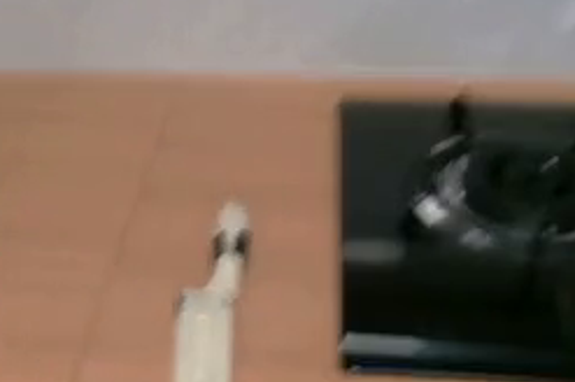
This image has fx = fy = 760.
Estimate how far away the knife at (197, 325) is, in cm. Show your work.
Actual size ≈ 4.4 cm
Opposite edges: (176, 323), (234, 330)
Apparent size = √((234 - 176)² + (330 - 323)²) = 58 px
Distance from the camera = focal length · actual size / apparent size = 760 · 4.4 / 58 = 57.7 cm
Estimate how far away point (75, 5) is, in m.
0.895
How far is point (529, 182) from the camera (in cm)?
67.3
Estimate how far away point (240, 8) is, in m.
0.872
